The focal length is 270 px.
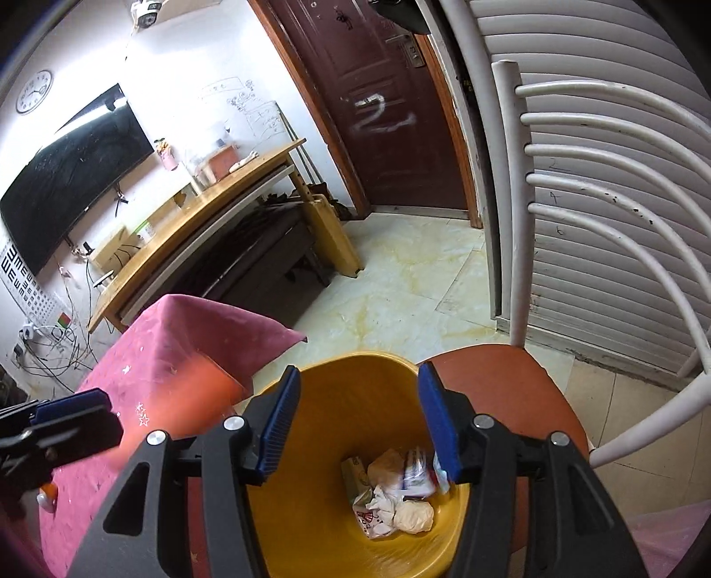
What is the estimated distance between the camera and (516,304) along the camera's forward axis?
0.37 m

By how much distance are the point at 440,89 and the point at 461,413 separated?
1290 millimetres

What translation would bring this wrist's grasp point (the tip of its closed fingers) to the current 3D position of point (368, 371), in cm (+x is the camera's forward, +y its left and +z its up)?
(13.8, -1.0, -3.2)

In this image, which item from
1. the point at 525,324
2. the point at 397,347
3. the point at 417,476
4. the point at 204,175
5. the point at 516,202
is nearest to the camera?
the point at 516,202

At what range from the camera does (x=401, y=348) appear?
3.369ft

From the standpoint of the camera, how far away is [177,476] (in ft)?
0.19

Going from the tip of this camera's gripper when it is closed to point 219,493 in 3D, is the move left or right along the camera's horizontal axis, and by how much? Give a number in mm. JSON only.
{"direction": "left", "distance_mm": 34}

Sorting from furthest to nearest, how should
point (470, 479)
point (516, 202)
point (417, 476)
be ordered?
1. point (417, 476)
2. point (516, 202)
3. point (470, 479)

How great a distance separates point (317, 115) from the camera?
54.34 inches

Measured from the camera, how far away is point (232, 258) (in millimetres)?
1029

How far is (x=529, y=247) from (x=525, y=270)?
0.04m

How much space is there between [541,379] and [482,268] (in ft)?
2.88

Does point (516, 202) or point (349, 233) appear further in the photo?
point (349, 233)

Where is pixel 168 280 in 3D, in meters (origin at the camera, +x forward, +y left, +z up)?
(1.059, 0.889, 0.106)

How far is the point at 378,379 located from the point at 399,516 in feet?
0.72

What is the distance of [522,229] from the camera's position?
29.0 cm

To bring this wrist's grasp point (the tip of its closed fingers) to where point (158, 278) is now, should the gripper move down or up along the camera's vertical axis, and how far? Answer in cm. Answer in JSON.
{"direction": "up", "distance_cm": 12.3}

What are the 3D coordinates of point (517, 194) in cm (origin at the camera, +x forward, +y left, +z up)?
(26.7, -19.2, 13.0)

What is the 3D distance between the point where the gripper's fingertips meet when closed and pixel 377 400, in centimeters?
18.8

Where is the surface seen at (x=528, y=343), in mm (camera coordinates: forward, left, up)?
(799, -591, -138)

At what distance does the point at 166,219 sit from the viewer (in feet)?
3.97

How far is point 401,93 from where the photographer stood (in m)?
1.04

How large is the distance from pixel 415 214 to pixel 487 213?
43.88 inches

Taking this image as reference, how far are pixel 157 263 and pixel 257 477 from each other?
960mm

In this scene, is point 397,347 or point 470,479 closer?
point 470,479

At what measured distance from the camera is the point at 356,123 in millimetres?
1361

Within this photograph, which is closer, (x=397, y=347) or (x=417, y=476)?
(x=417, y=476)
